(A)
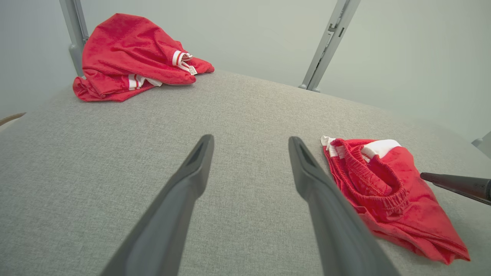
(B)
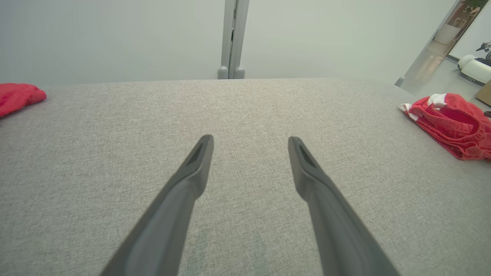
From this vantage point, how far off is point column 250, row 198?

185 millimetres from the camera.

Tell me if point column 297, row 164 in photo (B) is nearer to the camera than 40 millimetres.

No

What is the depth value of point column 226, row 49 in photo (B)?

Somewhere near 671 millimetres.

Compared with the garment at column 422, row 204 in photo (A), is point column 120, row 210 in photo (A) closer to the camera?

Yes

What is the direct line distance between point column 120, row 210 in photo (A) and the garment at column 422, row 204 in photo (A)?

366 millimetres

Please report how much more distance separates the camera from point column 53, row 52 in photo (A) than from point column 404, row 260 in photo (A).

Roughly 373 millimetres farther from the camera.

